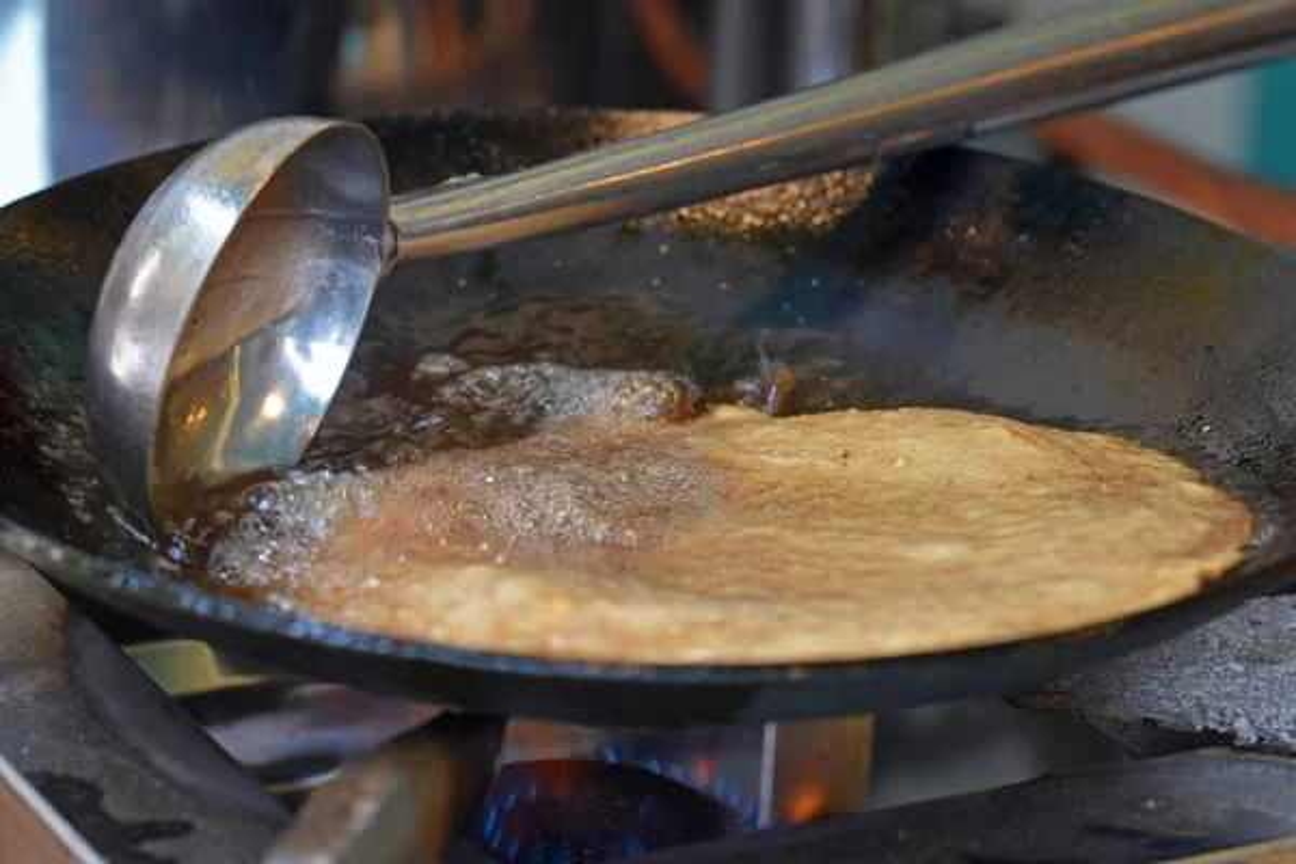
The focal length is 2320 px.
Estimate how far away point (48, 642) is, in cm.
56.7
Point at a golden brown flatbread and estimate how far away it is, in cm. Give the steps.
Location: (748, 538)
Endpoints: (212, 556), (1249, 521)
Size in pixels = sqrt((1249 - 212)^2 + (556 - 521)^2) = 1038 px
Real size ≈ 24.5 cm
Depth = focal length * real size / size in pixels = 2320 * 24.5 / 1038 = 54.8 cm
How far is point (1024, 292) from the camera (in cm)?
68.8
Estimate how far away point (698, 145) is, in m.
0.628
